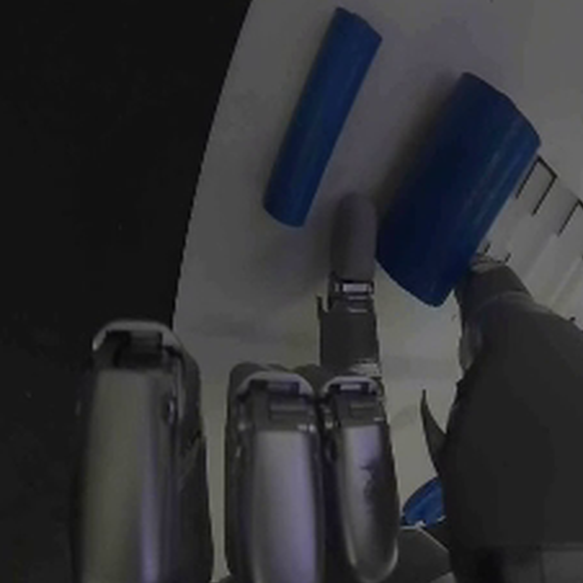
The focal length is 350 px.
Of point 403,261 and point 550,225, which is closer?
point 403,261

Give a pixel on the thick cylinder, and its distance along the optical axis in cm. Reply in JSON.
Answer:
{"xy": [455, 189], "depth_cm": 10.0}

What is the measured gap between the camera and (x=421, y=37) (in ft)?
0.326

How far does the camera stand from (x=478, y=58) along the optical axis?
10.5 centimetres

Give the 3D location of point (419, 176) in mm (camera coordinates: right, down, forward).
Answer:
(41, -31, 109)

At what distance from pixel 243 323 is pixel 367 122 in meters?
0.075

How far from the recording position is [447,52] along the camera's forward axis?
0.337 feet

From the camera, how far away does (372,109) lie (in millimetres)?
110

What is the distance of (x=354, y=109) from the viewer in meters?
0.108

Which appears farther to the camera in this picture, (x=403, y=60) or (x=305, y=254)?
(x=305, y=254)

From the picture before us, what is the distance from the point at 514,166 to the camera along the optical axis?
0.304ft

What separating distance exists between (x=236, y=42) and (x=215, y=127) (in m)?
0.021

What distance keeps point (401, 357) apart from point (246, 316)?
84 millimetres

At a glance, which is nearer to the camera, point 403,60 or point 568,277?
point 403,60

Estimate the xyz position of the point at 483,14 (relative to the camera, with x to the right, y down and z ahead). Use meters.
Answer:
(0.061, -0.082, 0.097)

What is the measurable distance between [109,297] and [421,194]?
0.114 m

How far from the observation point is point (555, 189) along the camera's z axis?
124mm

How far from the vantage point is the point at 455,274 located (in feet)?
0.349
